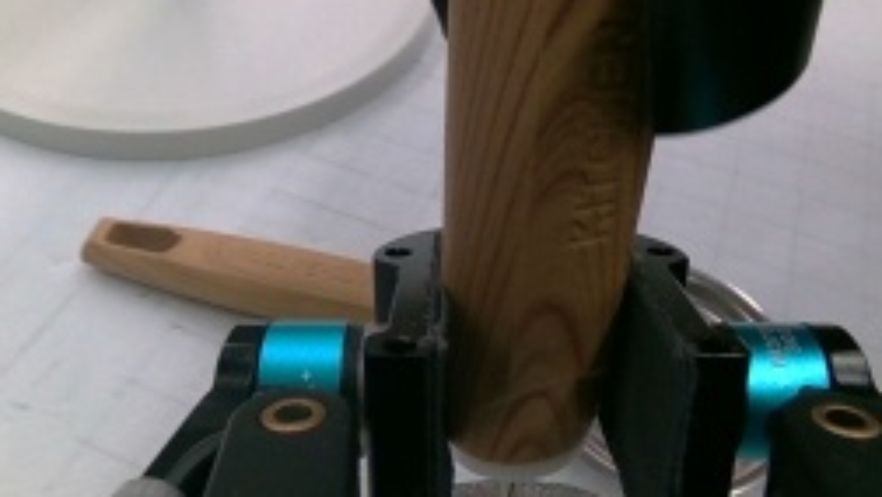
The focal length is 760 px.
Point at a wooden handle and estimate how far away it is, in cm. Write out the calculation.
Pixel: (260, 278)
Opposite edges: (223, 304), (236, 236)
Span in the image = √((236 - 223)² + (304 - 236)²) = 69 px
True span ≈ 2.0 cm
Distance = focal length × true span / span in the image = 760 × 2.0 / 69 = 22.0 cm
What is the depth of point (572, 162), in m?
0.07
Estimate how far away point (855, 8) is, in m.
0.35
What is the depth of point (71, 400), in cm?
20.0
